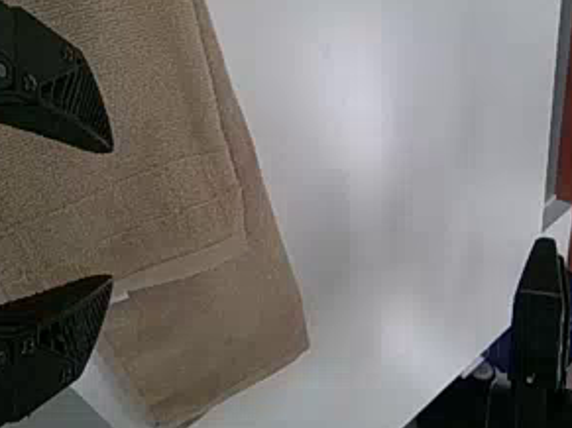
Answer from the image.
the brown towel near (150,107) distance from viewpoint: 26.1 centimetres.
depth of the spot at (171,152): 26.9 centimetres.
distance from camera to the spot at (466,2): 38.8 centimetres.
the spot at (460,301) depth beyond the spot at (370,319): 10.9 centimetres.
